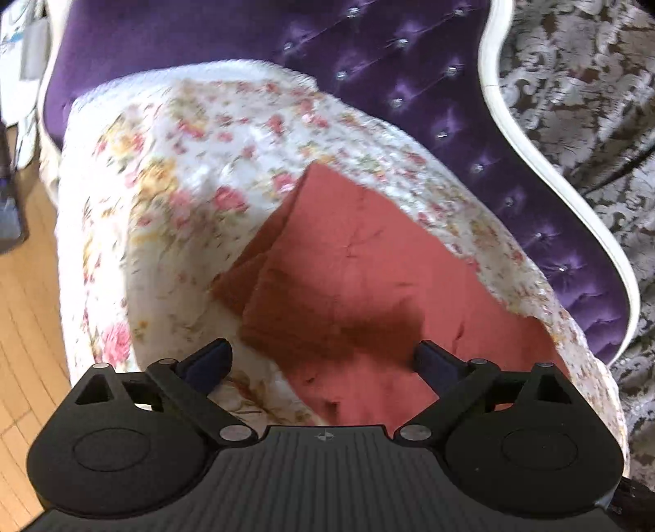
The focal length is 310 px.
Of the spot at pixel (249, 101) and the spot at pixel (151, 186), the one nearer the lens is the spot at pixel (151, 186).
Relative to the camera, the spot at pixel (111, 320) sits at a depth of 4.8 inches.
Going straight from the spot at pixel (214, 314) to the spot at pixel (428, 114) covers 20.3 inches.
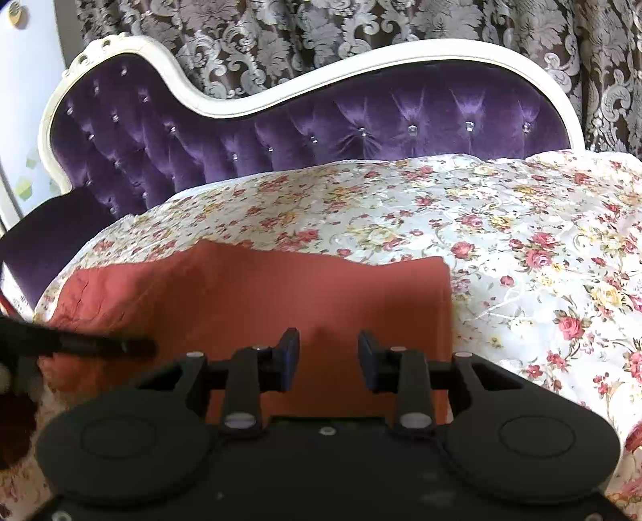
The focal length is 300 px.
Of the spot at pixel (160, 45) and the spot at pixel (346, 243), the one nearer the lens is the spot at pixel (346, 243).
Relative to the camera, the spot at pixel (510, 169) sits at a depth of 14.3 inches.
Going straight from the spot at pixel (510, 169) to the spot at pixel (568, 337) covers 11.8 inches.
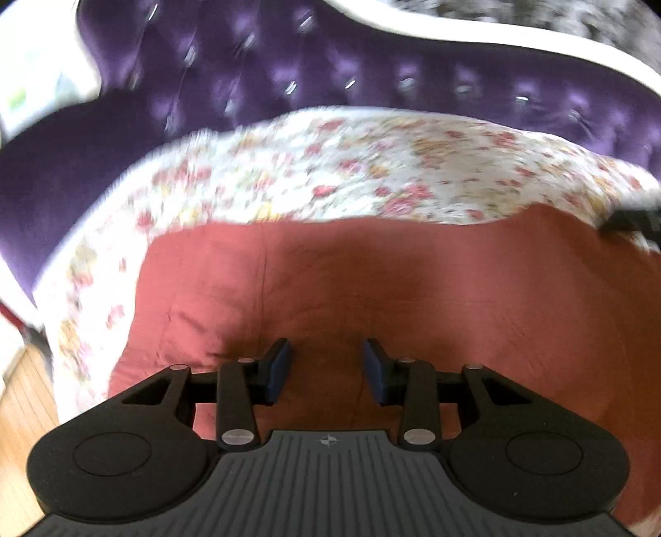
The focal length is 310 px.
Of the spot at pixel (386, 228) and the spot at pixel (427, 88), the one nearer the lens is the spot at pixel (386, 228).
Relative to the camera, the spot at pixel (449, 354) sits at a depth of 5.5 inches.
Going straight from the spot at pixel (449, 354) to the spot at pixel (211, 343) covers 5.2 inches.
